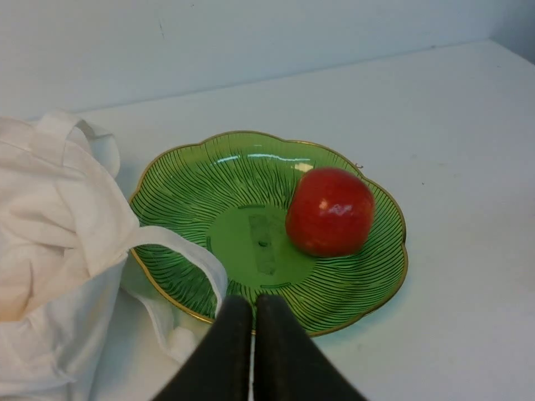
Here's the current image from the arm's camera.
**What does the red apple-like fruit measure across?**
Around 7.0 cm.

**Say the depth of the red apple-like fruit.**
Around 41.4 cm.

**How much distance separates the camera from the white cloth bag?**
Around 43.6 cm.

